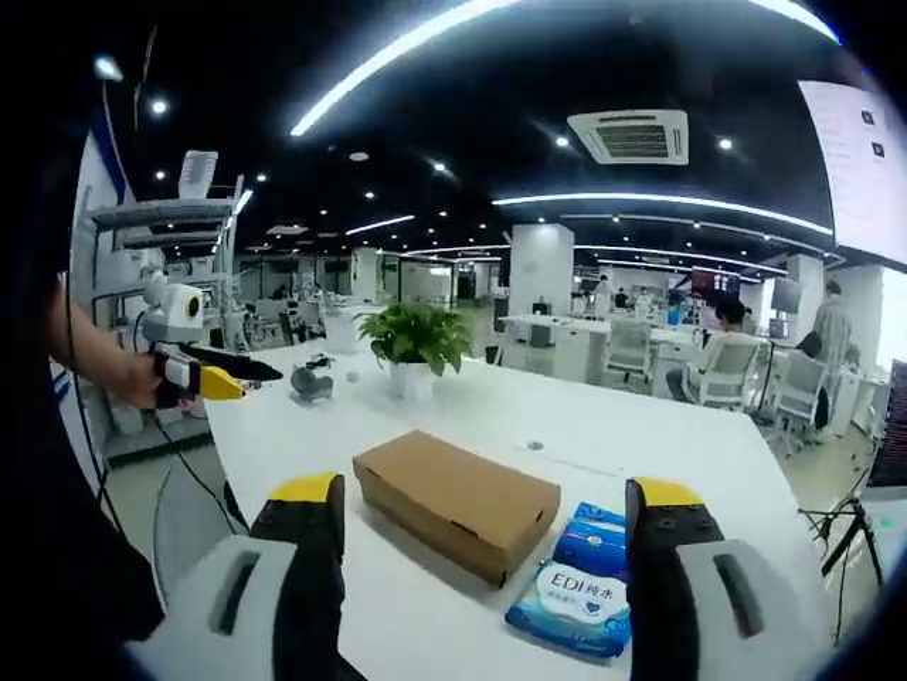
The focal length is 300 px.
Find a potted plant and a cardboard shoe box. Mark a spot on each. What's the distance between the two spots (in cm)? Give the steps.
Potted plant: pixel (420, 336), depth ≈ 88.7 cm
Cardboard shoe box: pixel (483, 514), depth ≈ 33.4 cm
Offset across the image ≈ 29.9 cm
Depth offset = 88.7 − 33.4 = 55.3 cm
Distance = √(offset across the image² + depth offset²) = √(29.9² + 55.3²) = 62.9 cm
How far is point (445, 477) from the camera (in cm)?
41.2
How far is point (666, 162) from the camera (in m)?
1.976
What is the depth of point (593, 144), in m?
2.014
